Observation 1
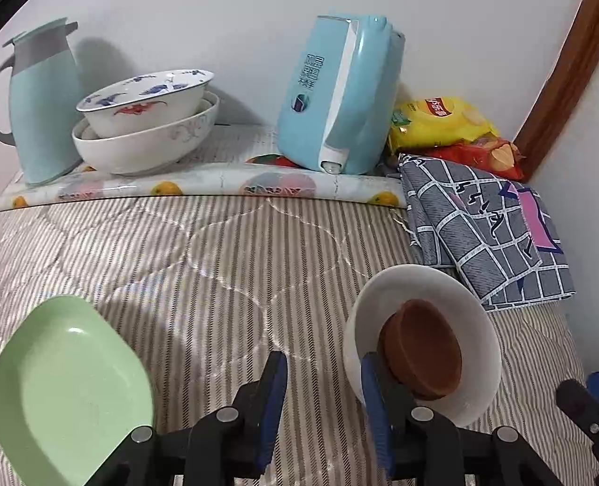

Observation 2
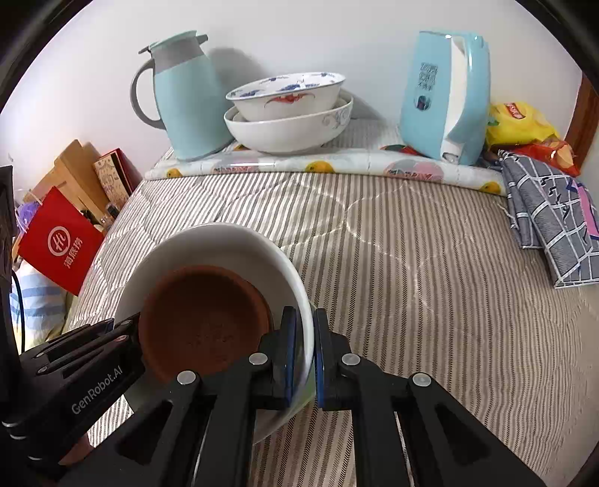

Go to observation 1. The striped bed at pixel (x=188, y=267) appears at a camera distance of 243mm.
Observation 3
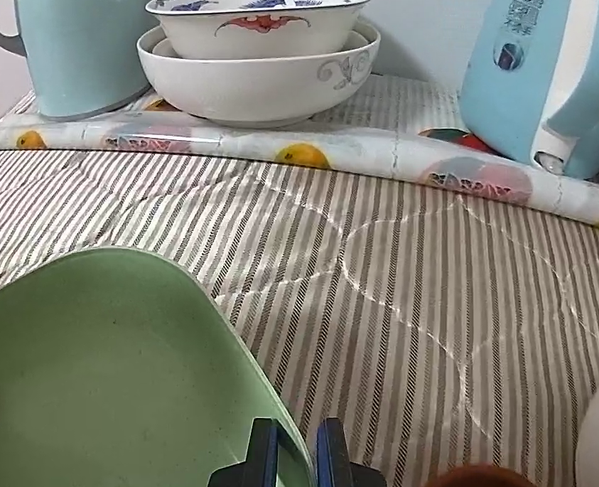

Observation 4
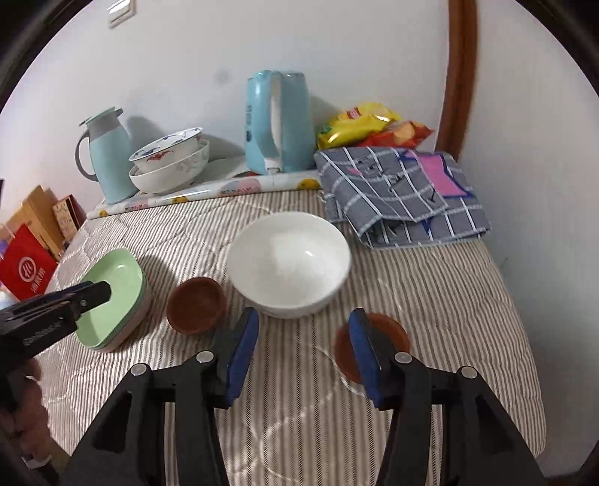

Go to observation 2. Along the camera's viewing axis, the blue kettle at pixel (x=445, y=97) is 199mm out.
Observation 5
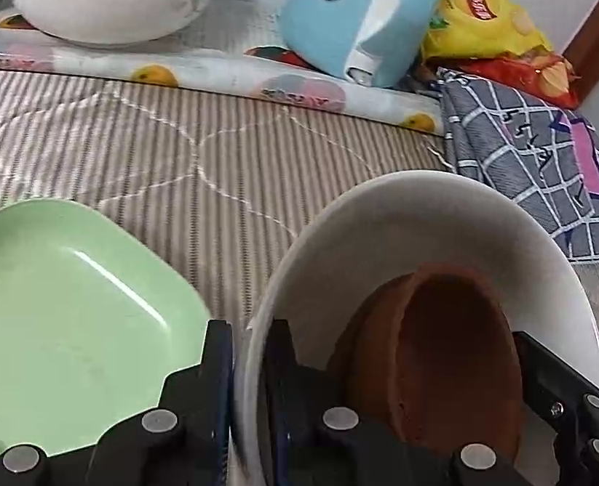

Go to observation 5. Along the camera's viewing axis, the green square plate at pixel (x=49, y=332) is 195mm out.
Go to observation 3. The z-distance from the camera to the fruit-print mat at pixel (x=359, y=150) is 295mm.
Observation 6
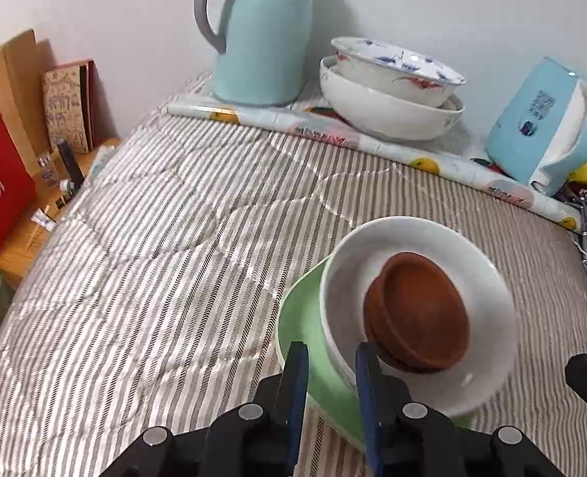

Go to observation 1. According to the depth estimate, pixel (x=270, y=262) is 259mm from the camera.
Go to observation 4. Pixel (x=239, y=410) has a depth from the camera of 174mm.
